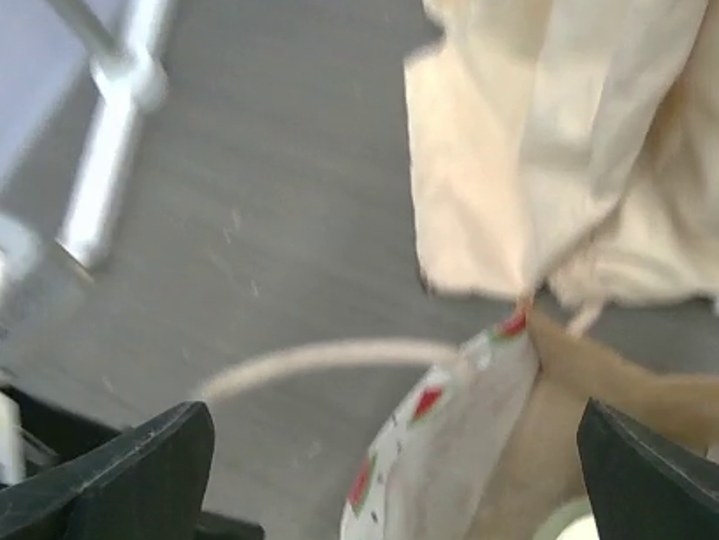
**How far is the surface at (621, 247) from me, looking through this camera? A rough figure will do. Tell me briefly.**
Depth: 41 cm.

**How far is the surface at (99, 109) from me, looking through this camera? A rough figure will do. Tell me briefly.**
Depth: 67 cm.

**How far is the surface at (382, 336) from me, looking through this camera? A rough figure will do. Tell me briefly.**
Depth: 50 cm.

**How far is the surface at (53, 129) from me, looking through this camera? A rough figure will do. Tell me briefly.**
Depth: 68 cm.

